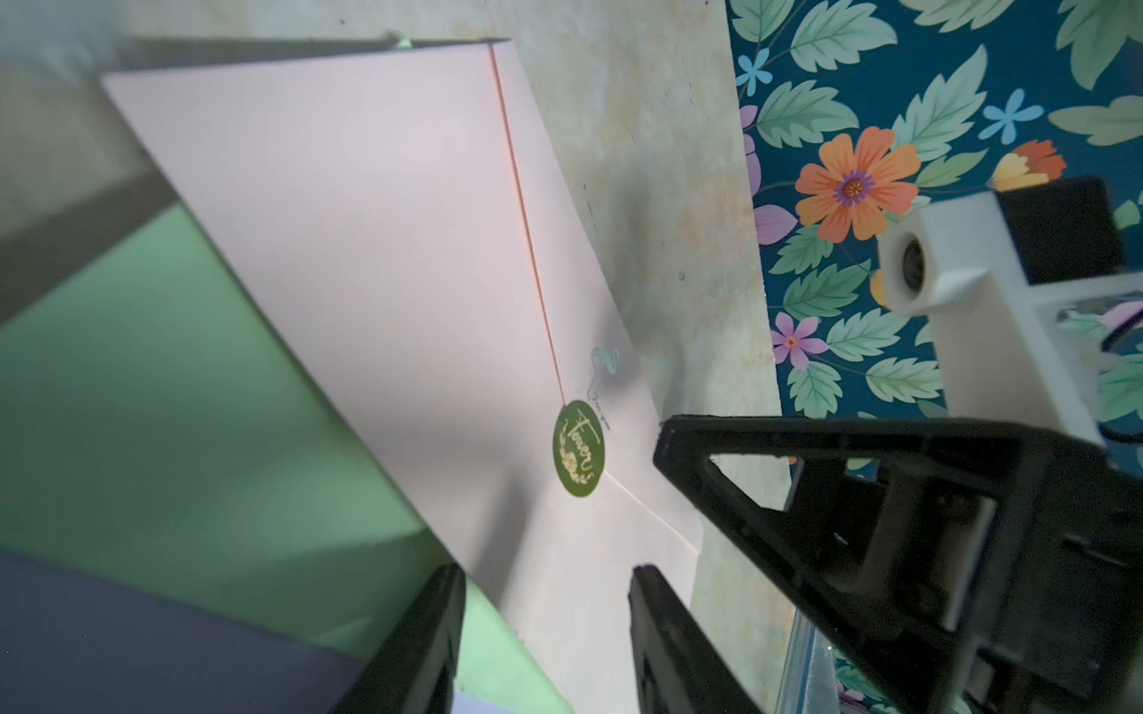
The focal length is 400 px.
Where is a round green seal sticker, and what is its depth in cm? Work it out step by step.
Position in the image: (578, 448)
Edges: (574, 400), (584, 496)
Span in the image = √((584 - 574)² + (496 - 400)²) = 97 px
Actual span ≈ 3.3 cm
Distance = focal length × actual span / span in the image = 400 × 3.3 / 97 = 13.6 cm
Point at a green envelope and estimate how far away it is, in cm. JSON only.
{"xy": [153, 401], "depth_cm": 6.2}
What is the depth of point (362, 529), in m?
0.085
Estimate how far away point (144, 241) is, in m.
0.062
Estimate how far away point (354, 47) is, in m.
0.090
